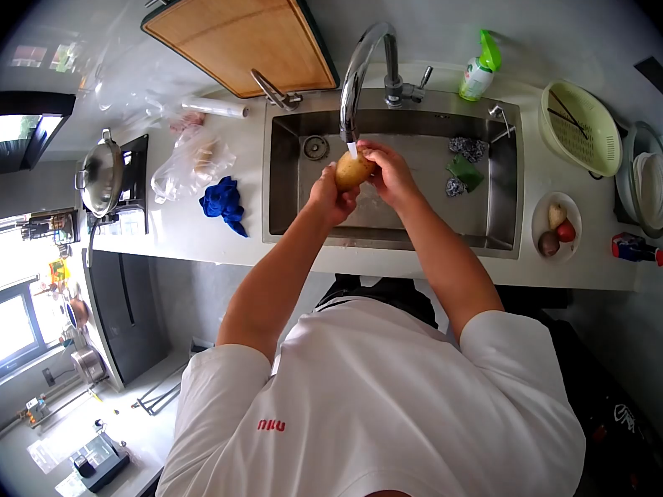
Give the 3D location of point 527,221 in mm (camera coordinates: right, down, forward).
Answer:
(536, -82, 553)

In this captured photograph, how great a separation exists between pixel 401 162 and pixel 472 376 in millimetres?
387

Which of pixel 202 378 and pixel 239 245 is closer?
pixel 202 378

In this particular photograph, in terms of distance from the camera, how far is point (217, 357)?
0.282 m

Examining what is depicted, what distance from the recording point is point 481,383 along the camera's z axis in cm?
19.6

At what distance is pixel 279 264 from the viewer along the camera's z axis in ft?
1.329

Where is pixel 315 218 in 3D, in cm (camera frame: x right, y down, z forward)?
(-2.9, -5.4, 45.8)

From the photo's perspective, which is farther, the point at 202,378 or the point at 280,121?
the point at 280,121

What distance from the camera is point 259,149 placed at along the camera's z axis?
0.696 m

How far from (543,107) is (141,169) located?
137.9 cm

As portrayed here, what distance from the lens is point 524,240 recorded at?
0.552m

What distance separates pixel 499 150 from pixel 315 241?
69.6 cm

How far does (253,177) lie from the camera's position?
0.716 metres

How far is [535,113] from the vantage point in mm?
478

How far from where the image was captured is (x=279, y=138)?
86.7cm

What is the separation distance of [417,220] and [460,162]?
1.564 ft

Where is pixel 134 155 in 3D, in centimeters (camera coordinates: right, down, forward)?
(-81.6, -39.5, 78.4)

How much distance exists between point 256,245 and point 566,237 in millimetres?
893

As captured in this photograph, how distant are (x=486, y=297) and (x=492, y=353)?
0.366 ft

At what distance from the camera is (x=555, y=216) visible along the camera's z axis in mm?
479
